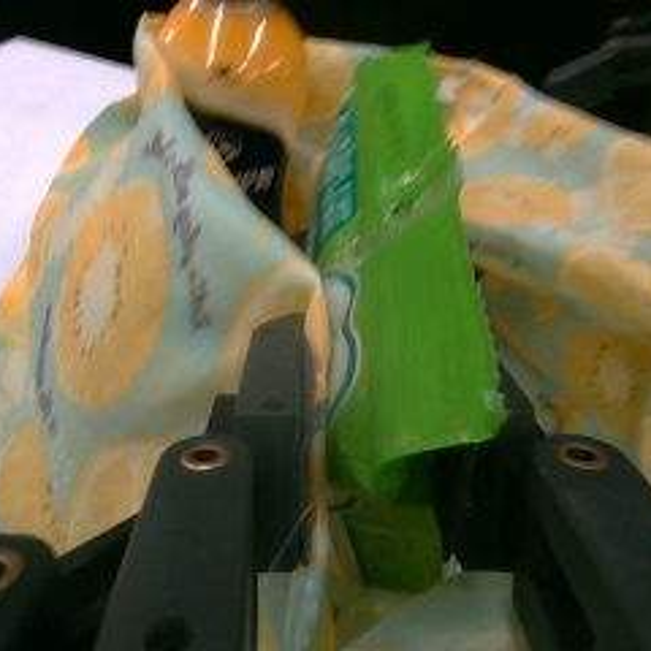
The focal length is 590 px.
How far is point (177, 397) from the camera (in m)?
0.119
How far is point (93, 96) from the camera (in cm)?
44.3
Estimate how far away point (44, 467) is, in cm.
16.8
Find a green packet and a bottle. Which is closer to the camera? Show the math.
Green packet: at (416, 402), depth ≈ 8.0 cm
Bottle: at (229, 39), depth ≈ 20.0 cm
Depths: 8.0 < 20.0
Answer: green packet
